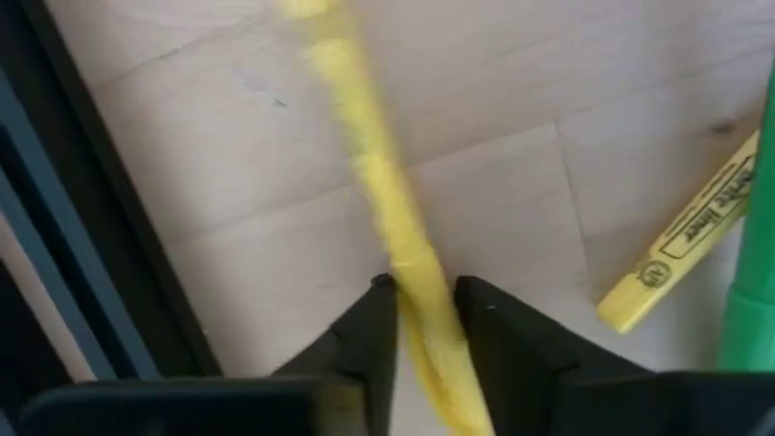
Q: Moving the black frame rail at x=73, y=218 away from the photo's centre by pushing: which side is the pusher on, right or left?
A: right
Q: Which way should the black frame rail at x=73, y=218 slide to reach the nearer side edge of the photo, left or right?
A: left
